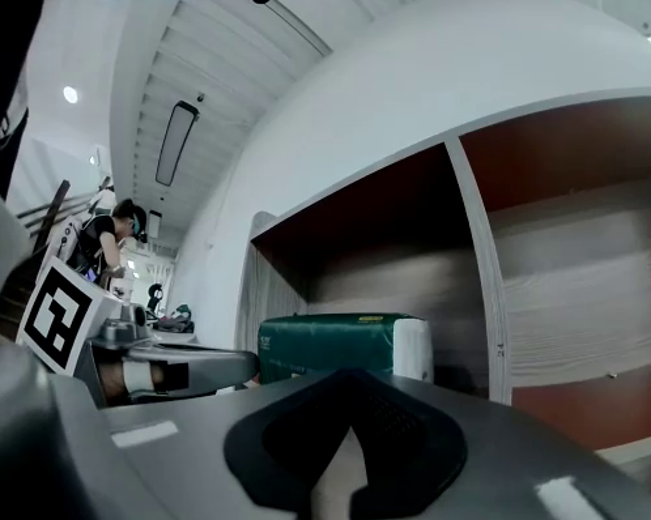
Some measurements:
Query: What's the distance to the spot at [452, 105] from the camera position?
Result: 269 mm.
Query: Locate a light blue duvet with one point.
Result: No light blue duvet in view, so I can't say.
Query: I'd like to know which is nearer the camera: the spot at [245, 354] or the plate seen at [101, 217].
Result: The camera can't see the plate from here.
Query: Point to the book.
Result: No book in view, so I can't say.
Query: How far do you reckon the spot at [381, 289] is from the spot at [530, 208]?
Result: 225 mm.
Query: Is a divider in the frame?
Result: Yes.
